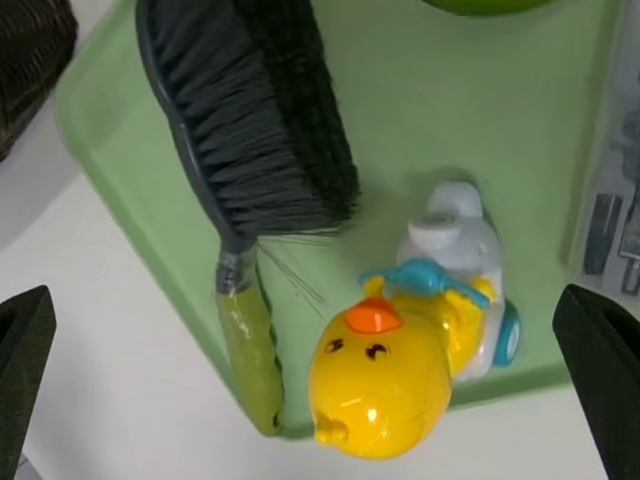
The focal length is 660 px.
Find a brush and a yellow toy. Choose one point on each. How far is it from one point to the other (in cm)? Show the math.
Brush: at (229, 36), depth ≈ 25.5 cm
Yellow toy: at (426, 332), depth ≈ 23.5 cm
Gap in the image plane ≈ 13.6 cm
Depth gap = 25.5 − 23.5 = 2.0 cm
Straight-line distance = √(gap in the image plane² + depth gap²) = √(13.6² + 2.0²) = 13.7 cm
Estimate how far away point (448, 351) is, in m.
0.258
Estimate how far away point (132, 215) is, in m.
0.424
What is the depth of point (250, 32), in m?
0.250
